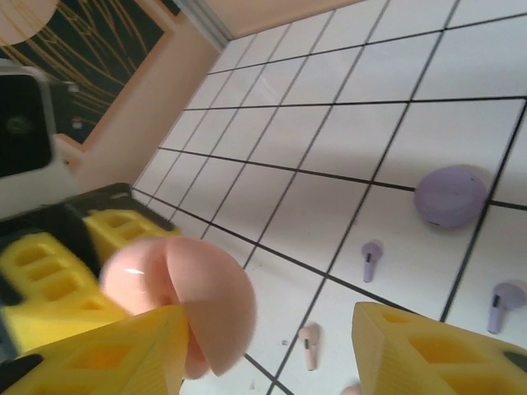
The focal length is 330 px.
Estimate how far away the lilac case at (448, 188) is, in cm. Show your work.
True size ≈ 5.0 cm
Edges: (444, 167), (457, 228)
Apparent size = √((457 − 444)² + (228 − 167)²) = 62 px
Distance from the camera = focal length × true size ÷ apparent size = 330 × 5.0 ÷ 62 = 26.6 cm
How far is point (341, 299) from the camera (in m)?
0.28
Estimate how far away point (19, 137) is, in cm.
13.0
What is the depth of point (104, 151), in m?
0.68
